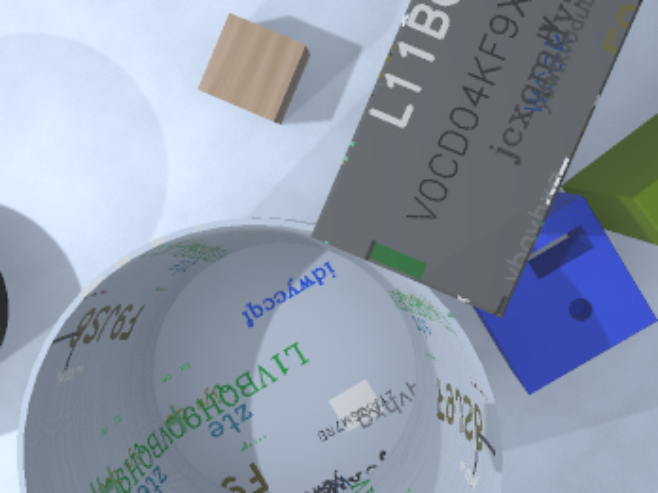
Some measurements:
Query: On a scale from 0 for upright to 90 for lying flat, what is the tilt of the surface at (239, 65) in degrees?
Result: ~90°
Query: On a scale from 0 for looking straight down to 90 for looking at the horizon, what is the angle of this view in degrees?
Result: ~7°
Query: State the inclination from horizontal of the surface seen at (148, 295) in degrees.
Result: ~78°
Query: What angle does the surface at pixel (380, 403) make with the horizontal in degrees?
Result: ~0°
